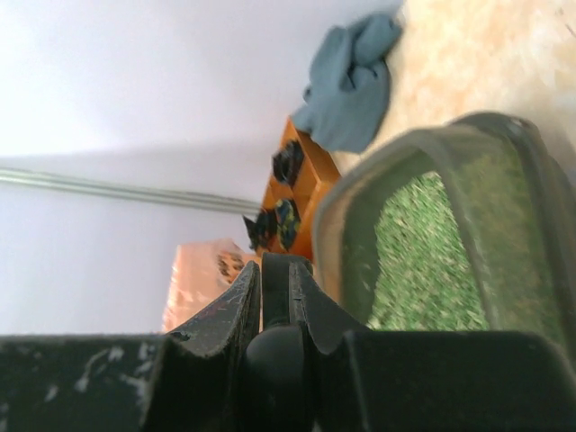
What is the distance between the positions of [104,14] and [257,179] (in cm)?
53.7

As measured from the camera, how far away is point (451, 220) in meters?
0.333

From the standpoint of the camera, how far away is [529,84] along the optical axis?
11.49 inches

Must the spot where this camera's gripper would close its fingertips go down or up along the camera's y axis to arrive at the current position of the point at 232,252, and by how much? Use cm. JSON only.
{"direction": "down", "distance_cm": 3.0}

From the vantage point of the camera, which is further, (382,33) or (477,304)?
(382,33)

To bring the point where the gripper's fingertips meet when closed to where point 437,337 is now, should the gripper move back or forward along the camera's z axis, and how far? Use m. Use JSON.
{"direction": "back", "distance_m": 0.114}

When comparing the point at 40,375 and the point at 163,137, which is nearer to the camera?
the point at 40,375

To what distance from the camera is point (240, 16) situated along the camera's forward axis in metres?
0.543

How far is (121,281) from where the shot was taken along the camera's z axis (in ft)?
2.986

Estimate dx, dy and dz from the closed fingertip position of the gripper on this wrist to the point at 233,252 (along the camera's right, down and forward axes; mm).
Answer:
(-78, 30, 383)

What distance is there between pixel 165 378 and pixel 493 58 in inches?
15.71

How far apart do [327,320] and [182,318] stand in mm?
380

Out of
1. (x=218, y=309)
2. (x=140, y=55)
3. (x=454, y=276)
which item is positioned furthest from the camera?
(x=140, y=55)

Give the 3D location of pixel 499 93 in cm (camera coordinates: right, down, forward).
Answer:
(19.3, -11.5, 32.0)

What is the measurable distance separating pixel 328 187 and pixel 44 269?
2.447ft

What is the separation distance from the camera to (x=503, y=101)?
314 mm

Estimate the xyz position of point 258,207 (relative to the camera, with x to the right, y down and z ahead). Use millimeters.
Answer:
(-92, -36, 1118)

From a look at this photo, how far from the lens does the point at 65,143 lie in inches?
32.80

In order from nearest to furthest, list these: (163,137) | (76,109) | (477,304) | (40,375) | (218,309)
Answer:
(40,375) < (218,309) < (477,304) < (76,109) < (163,137)

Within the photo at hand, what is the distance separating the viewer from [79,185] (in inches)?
37.84

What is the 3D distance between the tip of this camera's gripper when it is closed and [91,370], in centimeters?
11.8

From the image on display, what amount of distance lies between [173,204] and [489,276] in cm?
96.0

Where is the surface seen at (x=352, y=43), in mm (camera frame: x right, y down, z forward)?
(91, -249, 497)

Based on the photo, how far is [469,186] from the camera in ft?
0.694

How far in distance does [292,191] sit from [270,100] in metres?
0.194

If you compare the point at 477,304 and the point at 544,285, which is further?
the point at 477,304

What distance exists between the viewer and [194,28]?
56.2cm
